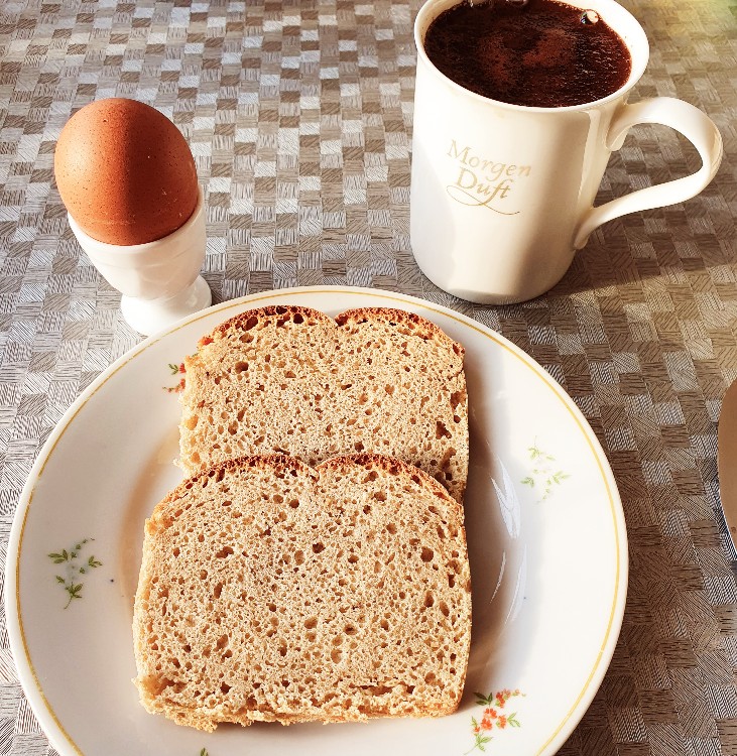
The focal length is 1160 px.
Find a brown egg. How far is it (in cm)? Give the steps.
Position in the image: (125, 172)
Edge pixels: (78, 111), (171, 231)
Size in the image = √((171 - 78)² + (231 - 111)²) = 152 px
True size ≈ 4.6 cm
Depth = focal length · true size / size in the image = 1160 · 4.6 / 152 = 35.1 cm
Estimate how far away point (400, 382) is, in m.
0.369
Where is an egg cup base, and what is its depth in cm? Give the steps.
Position in the image: (165, 307)
Edge pixels: (125, 321), (211, 293)
Size in the image = √((211 - 125)² + (321 - 293)²) = 90 px
True size ≈ 3.2 cm
Depth = focal length · true size / size in the image = 1160 · 3.2 / 90 = 41.2 cm
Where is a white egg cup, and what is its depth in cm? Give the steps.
Position in the image: (155, 273)
Edge pixels: (100, 272), (199, 273)
Size in the image = √((199 - 100)² + (273 - 272)²) = 99 px
True size ≈ 3.3 cm
Depth = focal length · true size / size in the image = 1160 · 3.3 / 99 = 38.7 cm
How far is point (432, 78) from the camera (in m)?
0.353
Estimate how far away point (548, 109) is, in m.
0.338
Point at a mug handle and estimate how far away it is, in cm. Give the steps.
Position in the image: (666, 190)
Edge pixels: (578, 248), (701, 113)
Size in the image = √((701 - 578)² + (248 - 113)²) = 183 px
True size ≈ 5.6 cm
Depth = focal length · true size / size in the image = 1160 · 5.6 / 183 = 35.5 cm
